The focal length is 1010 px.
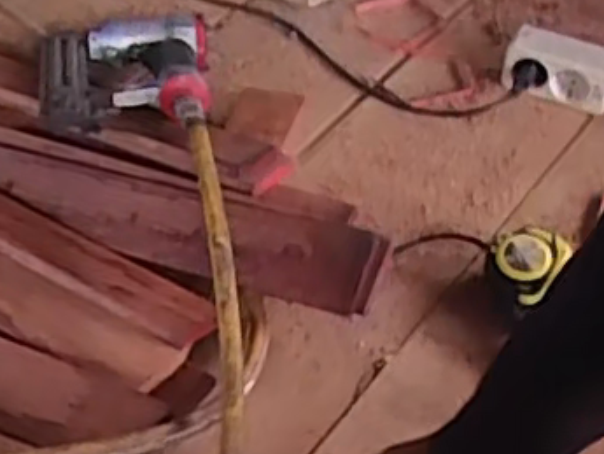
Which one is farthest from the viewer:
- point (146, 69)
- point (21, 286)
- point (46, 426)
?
point (146, 69)

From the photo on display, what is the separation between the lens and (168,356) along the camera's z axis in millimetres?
736

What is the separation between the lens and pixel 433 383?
2.567 ft

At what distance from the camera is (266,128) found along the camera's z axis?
0.977m

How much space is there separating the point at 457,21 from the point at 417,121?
0.643ft

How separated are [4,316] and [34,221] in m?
0.103

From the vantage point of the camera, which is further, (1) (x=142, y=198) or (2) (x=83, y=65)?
(2) (x=83, y=65)

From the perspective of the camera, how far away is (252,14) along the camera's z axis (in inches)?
43.92

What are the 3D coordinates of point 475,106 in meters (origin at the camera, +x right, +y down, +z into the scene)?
(0.174, -0.121, 1.013)

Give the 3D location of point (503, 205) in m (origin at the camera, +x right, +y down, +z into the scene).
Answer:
(0.183, -0.019, 0.921)

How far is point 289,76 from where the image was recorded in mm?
1042

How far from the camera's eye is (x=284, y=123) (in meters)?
0.974

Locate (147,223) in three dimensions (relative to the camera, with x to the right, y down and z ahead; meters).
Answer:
(-0.126, -0.003, 0.834)

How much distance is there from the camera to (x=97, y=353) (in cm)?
73.2

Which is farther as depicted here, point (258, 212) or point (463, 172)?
point (463, 172)

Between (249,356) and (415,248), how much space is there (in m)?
0.195

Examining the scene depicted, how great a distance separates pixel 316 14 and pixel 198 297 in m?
0.429

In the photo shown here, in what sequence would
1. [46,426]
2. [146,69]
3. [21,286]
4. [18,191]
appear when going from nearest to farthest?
[46,426] < [21,286] < [18,191] < [146,69]

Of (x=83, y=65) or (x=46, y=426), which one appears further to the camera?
(x=83, y=65)

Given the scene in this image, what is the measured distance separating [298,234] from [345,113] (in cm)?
24.0

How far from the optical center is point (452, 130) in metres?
0.995

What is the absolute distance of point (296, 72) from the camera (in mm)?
1047

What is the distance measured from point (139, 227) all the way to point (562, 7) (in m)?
0.587
